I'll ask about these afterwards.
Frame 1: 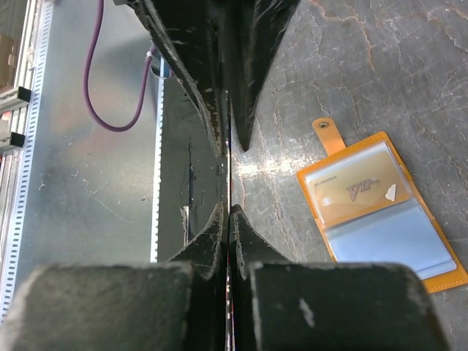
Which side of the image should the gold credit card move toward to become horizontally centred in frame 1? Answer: left
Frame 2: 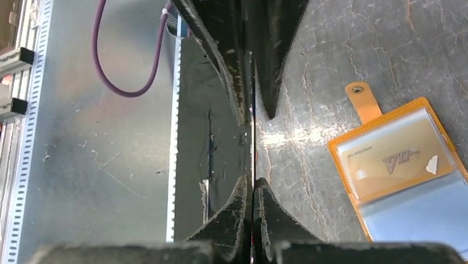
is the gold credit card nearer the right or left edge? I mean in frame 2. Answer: right
